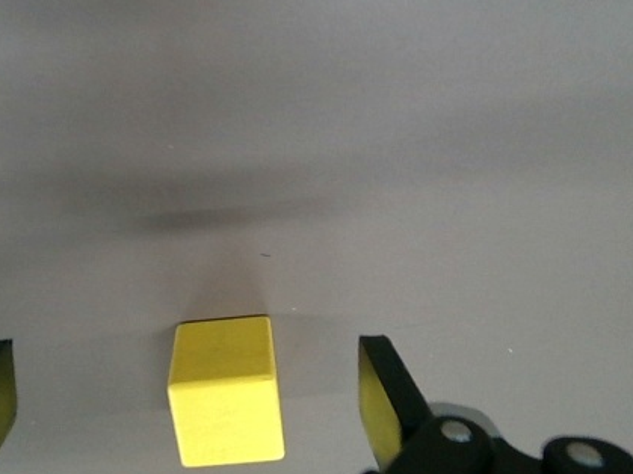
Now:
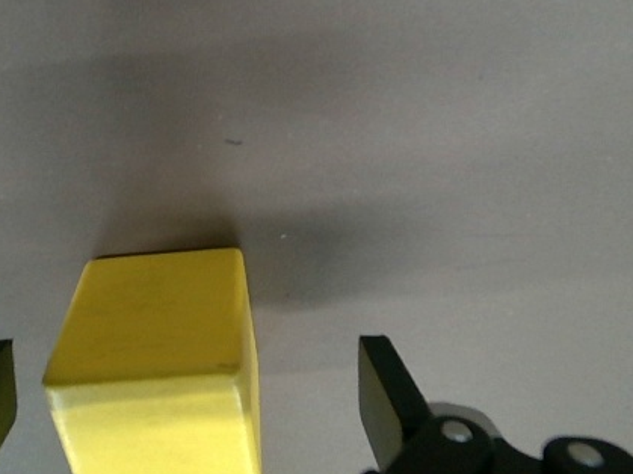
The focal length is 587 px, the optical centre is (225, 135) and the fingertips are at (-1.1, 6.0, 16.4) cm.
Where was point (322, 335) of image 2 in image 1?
[318, 371]
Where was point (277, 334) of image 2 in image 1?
[290, 369]
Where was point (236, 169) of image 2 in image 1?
[266, 271]
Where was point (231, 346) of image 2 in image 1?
[266, 364]
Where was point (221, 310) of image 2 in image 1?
[259, 346]
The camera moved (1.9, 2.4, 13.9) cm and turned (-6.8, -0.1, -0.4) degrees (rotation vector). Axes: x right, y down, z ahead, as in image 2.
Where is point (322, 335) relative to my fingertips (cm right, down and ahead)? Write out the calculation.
Same point in image 1: (318, 371)
Lens distortion: small
With the camera's turn undone = (318, 371) rotated by (6.8, 0.1, 0.4) degrees = (314, 294)
Disparity in y = 294 - 335 = -41 px
Pixels from centre = 294 - 135 = 159 px
Depth = (focal length * move down - pixels from centre * move ahead) / disparity = (587 * 2.4 - 159 * 13.9) / (-41) = (1408.8 - 2210.1) / (-41) = -801.3 / (-41) = 19.5 cm
Right of the camera = (x - centre x) * depth / focal length = (322 - 225) * 19.5 / 587 = 3.2 cm
Down from the camera = (y - centre y) * depth / focal length = (335 - 135) * 19.5 / 587 = 6.6 cm
Offset = (right, down, depth) - fingertips = (3.2, 6.6, 19.5) - (-1.1, 6.0, 16.4) = (4.3, 0.6, 3.1) cm
Between the fingers? no
